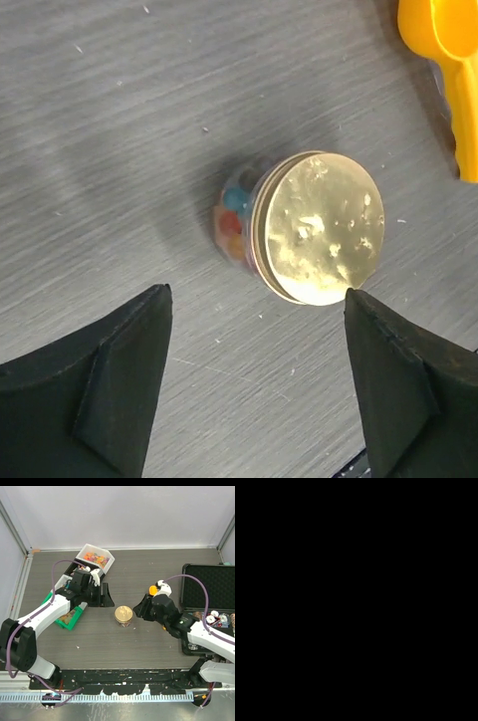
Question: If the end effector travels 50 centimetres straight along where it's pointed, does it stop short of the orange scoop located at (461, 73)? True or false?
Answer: false

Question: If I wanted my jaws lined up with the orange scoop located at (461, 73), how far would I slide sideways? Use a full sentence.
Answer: The left/right displacement of the orange scoop located at (461, 73) relative to the tool tip is 14.5 centimetres right.

